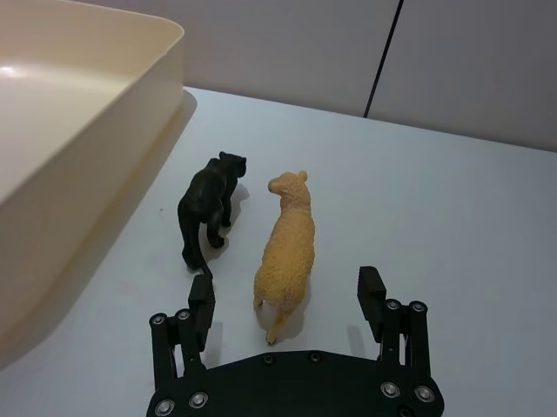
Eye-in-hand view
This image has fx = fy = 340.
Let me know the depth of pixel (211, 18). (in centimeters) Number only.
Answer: 36.9
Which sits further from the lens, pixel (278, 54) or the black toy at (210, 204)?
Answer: pixel (278, 54)
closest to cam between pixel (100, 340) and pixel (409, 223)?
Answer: pixel (100, 340)
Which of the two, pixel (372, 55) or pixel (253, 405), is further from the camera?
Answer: pixel (372, 55)
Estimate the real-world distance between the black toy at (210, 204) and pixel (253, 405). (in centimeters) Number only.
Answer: 12.3
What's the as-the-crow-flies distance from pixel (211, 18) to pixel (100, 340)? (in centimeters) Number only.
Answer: 33.6
